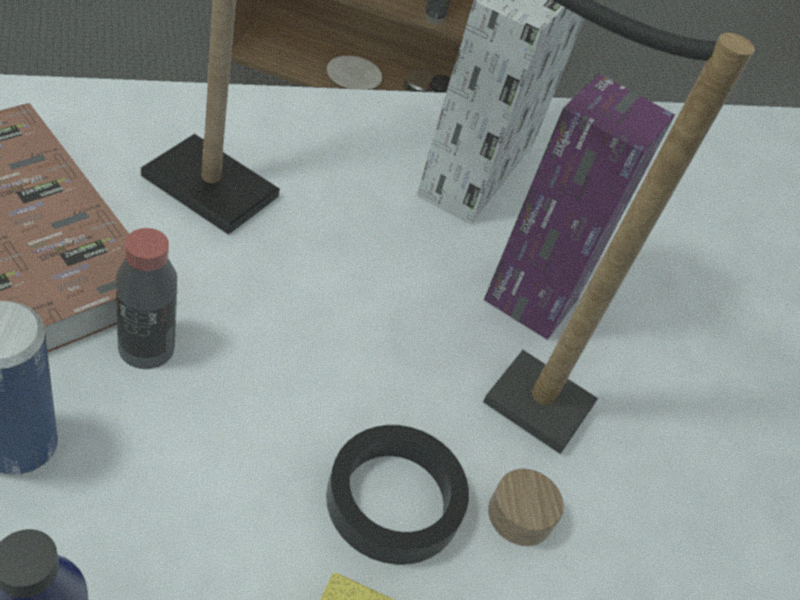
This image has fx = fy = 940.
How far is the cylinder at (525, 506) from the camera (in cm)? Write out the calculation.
True span ≈ 5.7 cm
Opposite edges: (504, 538), (546, 476)
Span in pixels = √((546 − 504)² + (538 − 476)²) = 75 px
Distance = focal length × true span / span in pixels = 940 × 5.7 / 75 = 71.4 cm
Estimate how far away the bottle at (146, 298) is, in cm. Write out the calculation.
True span ≈ 4.3 cm
Opposite edges: (116, 298), (176, 298)
Span in pixels = 176 − 116 = 60 px
Distance = focal length × true span / span in pixels = 940 × 4.3 / 60 = 67.4 cm
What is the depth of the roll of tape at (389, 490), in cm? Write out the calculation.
True span ≈ 10.2 cm
Opposite edges: (334, 463), (459, 525)
Span in pixels = √((459 − 334)² + (525 − 463)²) = 140 px
Distance = focal length × true span / span in pixels = 940 × 10.2 / 140 = 68.5 cm
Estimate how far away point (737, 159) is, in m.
1.10
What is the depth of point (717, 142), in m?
1.11
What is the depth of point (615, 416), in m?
0.81
